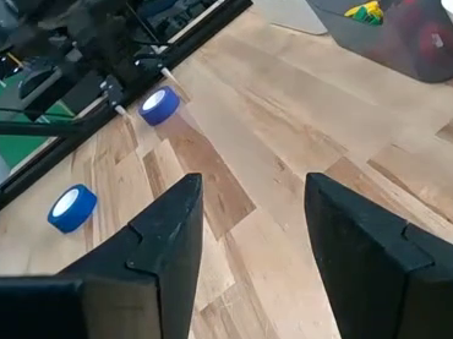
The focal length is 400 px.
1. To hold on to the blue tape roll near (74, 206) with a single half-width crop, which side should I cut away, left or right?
Right
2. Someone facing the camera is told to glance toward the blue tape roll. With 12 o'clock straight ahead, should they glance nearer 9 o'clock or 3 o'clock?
3 o'clock
